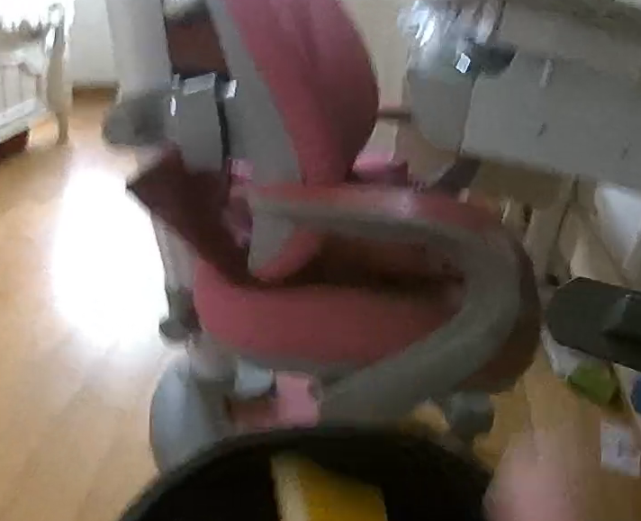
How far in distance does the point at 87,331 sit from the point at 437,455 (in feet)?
3.37

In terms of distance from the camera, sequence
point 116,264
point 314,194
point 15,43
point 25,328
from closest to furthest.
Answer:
1. point 314,194
2. point 25,328
3. point 116,264
4. point 15,43

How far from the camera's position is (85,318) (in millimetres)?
1214

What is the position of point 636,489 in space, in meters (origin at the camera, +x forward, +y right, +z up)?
(0.852, 0.598, -0.404)

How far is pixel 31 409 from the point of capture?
3.073 feet

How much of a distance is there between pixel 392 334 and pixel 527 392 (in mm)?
714

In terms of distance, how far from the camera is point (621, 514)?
0.80 metres

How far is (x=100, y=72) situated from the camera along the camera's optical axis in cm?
327.6

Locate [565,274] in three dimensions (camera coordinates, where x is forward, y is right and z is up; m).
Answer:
(1.332, 0.627, -0.017)

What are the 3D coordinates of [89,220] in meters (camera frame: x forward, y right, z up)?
(1.675, -0.735, 0.154)

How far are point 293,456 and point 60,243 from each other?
142.3cm

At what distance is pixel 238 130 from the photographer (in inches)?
21.08

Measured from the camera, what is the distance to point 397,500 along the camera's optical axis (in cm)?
35.2

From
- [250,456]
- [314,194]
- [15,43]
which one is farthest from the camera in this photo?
[15,43]

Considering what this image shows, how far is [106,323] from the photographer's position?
1.21m

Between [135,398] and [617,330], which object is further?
[135,398]

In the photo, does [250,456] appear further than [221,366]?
No

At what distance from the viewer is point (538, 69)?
34.4 cm

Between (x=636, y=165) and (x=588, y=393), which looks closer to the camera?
(x=636, y=165)

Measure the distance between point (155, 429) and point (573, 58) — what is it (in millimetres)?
752

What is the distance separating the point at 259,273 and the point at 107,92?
342.1 centimetres

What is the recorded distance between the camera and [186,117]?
556mm

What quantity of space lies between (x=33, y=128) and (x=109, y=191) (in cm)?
114.4
